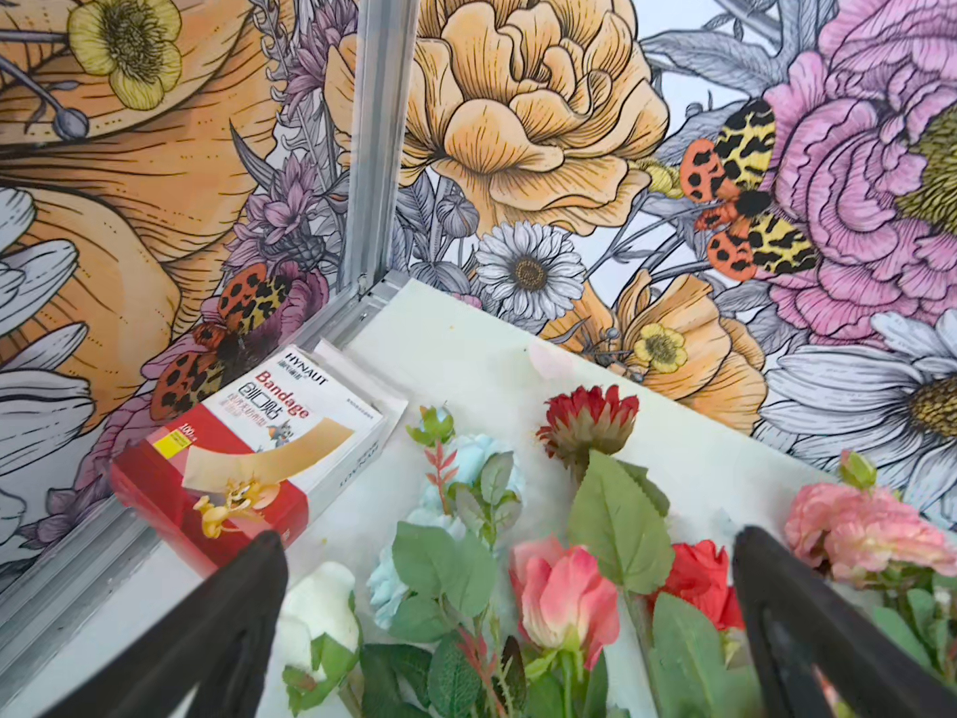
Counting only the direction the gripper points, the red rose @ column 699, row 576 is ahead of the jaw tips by 138 mm.
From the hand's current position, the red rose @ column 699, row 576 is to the right.
